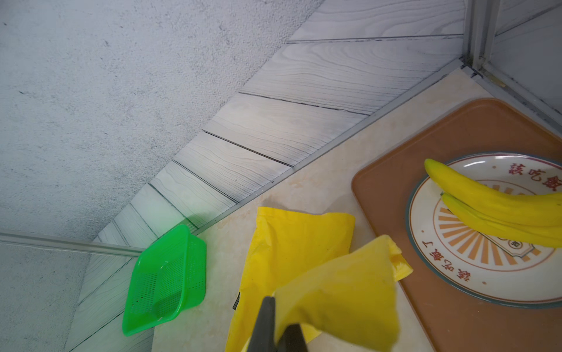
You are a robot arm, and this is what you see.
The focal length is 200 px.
Question: Could you estimate how far the surface at <76, 40> is from the camera?
Answer: 36.8 cm

Question: I want to know how far the bananas @ <486, 201> is from the surface at <331, 105>.
Answer: 30.7 cm

Question: Could you check if the bananas @ <486, 201> is closer to the camera than 50 cm? True or false?
Answer: true

Question: In this picture, how far from the camera is the surface at <331, 105>?
Answer: 44.8 cm

